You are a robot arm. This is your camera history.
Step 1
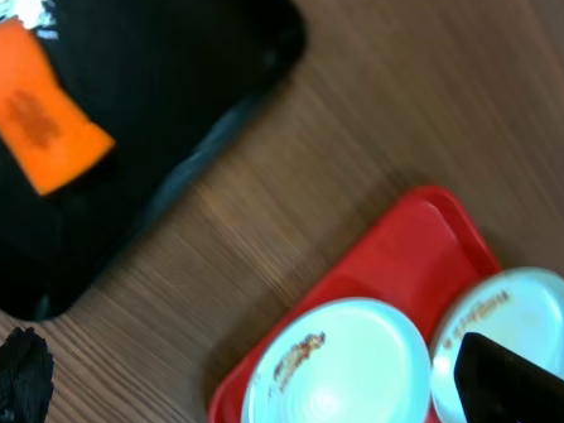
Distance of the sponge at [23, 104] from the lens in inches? The camera is 8.9 in from the sponge at [23, 104].
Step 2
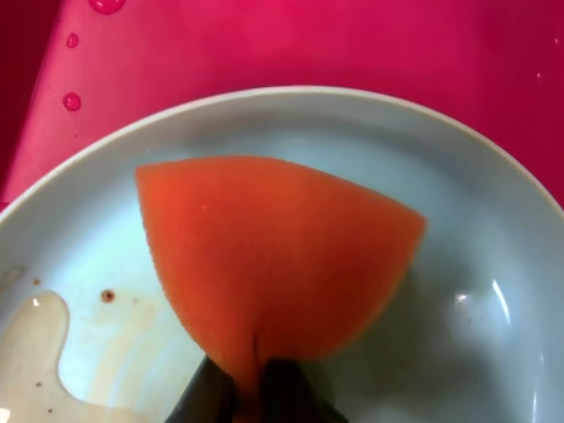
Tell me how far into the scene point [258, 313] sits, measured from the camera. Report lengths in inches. 3.4 in.
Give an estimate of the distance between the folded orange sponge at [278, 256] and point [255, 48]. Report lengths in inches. Around 2.2 in, point to point.
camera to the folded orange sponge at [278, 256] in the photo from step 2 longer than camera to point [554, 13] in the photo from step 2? no
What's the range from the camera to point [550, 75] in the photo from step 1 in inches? Close to 17.2 in.
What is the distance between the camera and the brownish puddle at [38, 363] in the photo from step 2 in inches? About 3.9 in.
